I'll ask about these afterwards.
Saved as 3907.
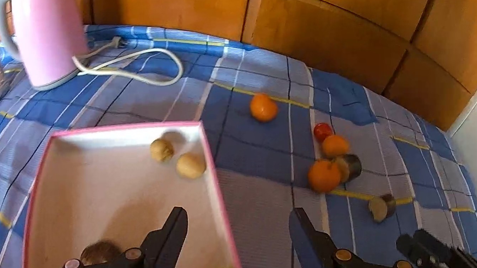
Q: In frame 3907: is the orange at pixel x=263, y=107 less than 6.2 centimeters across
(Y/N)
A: Y.
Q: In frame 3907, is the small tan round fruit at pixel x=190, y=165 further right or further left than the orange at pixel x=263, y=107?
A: Left.
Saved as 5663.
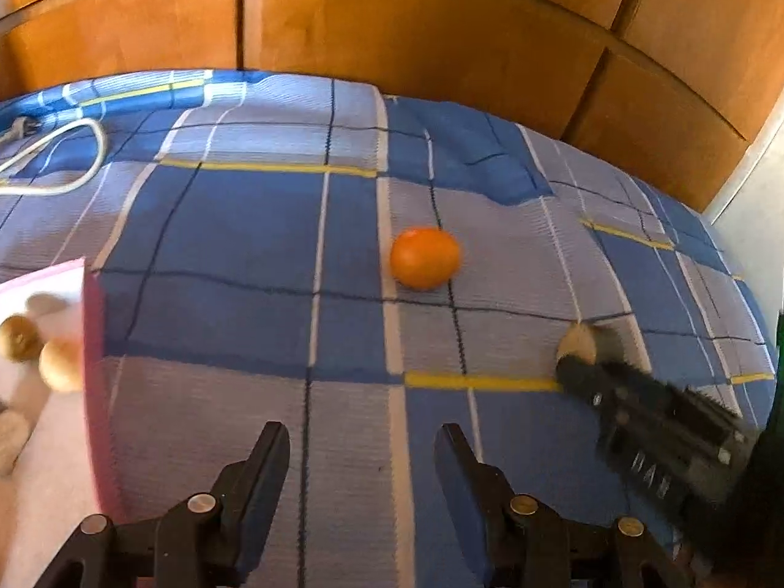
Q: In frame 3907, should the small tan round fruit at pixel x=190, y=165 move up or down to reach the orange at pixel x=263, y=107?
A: Up.
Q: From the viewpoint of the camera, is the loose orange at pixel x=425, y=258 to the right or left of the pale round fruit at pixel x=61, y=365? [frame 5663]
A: Right.
